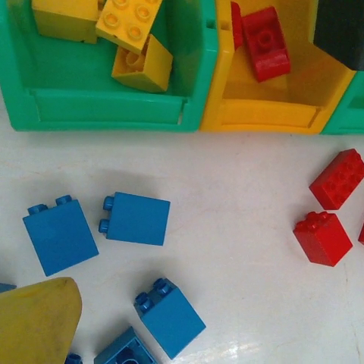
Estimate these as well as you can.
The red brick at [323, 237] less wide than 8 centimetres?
yes
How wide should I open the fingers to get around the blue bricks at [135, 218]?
3.8 centimetres
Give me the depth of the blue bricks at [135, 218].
20.2 centimetres
